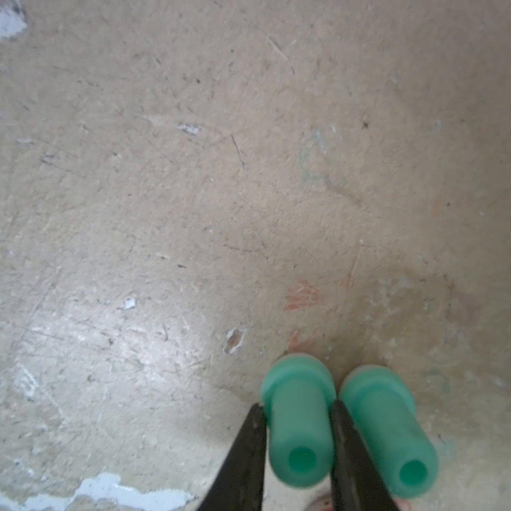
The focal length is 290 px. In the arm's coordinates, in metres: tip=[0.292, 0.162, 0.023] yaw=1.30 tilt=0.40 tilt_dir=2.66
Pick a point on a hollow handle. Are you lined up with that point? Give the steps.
Hollow handle: pixel (297, 437)
Going straight down, the gripper lands at: (296, 418)
Gap right in the image ≈ -0.002 m
Gap up in the image ≈ 0.007 m (measured in the arm's xy plane; from this camera angle, the point appears below the landing spot)
Image right, in the arm's axes = (cos(yaw), sin(yaw)) = (cos(1.30), sin(1.30)) = (0.267, 0.964)
Image up, in the arm's axes = (-sin(yaw), cos(yaw)) = (-0.964, 0.267)
Move = gap right * image right + gap up * image up = -0.002 * (0.267, 0.964) + 0.007 * (-0.964, 0.267) = (-0.007, 0.000) m
New position = tip + move = (0.292, 0.162) + (-0.007, 0.000) = (0.285, 0.162) m
Length of the move = sqrt((-0.007)^2 + 0.000^2) = 0.007 m
Lined up (within 0.02 m)? 0.007 < 0.02, so yes
